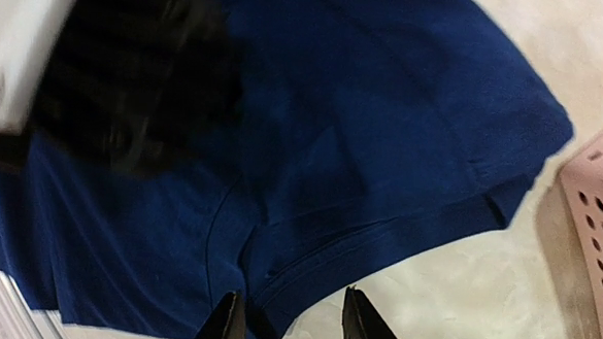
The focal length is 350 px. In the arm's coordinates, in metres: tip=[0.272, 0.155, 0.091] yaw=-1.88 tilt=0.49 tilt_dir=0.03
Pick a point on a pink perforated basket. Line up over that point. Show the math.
Pink perforated basket: pixel (589, 176)
Spot straight below the gripper: (320, 234)
Gap right in the picture ≈ 0.133 m
Gap up in the picture ≈ 0.028 m
Picture right, in the arm's axes = (cos(yaw), sin(yaw)) = (cos(-1.88), sin(-1.88)) = (-0.304, -0.953)
Picture up, in the arm's axes = (-sin(yaw), cos(yaw)) = (0.953, -0.304)
Move = gap right · picture right + gap up · picture up = 0.133 · (-0.304, -0.953) + 0.028 · (0.953, -0.304) = (-0.014, -0.135) m
Goal = tip + move = (0.272, 0.155) + (-0.014, -0.135) = (0.258, 0.020) m
Distance to move = √((-0.014)² + (-0.135)²) = 0.136 m
Lined up before the move (within 0.02 m)? 0.136 ≥ 0.02, so no
